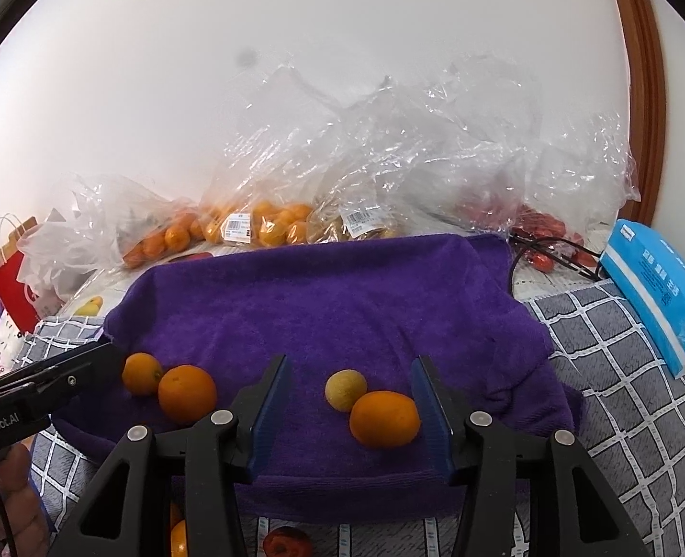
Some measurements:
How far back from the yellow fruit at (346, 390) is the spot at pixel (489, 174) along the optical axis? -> 8.4 centimeters.
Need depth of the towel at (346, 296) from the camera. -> 25.0 centimeters.
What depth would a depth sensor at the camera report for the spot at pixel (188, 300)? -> 26.7 centimeters.
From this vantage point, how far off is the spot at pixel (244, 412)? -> 7.9 centimeters.
